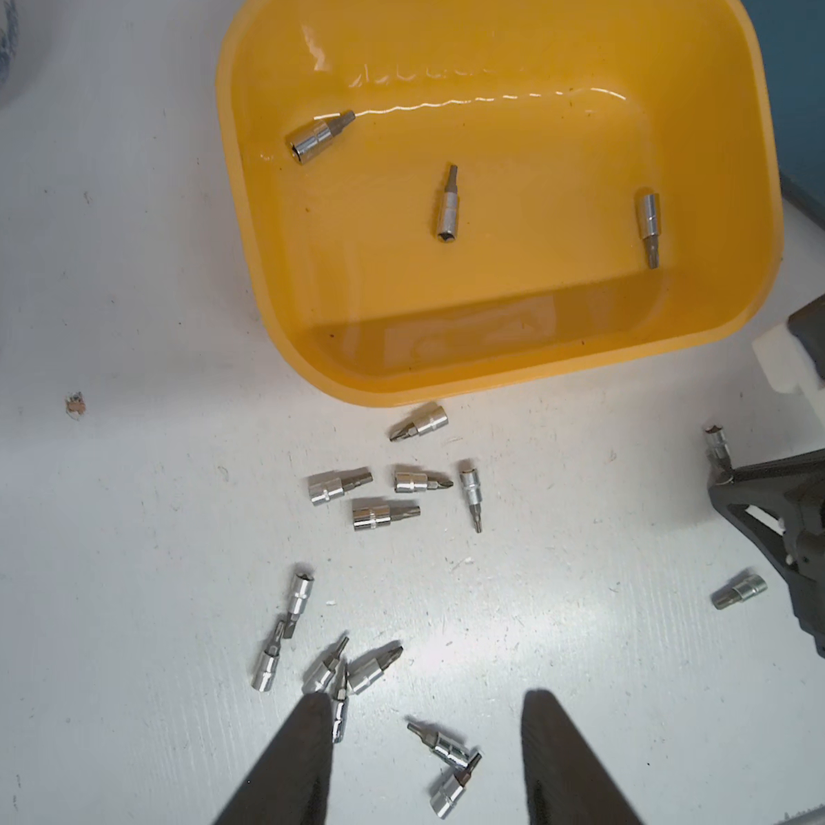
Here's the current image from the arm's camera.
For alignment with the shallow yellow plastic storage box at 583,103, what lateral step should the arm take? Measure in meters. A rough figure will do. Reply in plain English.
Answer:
The lateral shift required before the jaws line up with the shallow yellow plastic storage box at 583,103 is 0.11 meters to the right.
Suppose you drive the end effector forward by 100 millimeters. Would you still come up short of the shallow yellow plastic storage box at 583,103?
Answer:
yes
